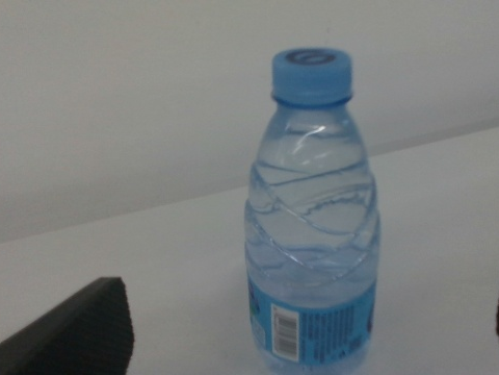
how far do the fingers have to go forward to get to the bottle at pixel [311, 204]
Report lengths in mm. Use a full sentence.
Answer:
Along where the gripper points, the separation between its tips and the bottle at pixel [311, 204] is 84 millimetres.
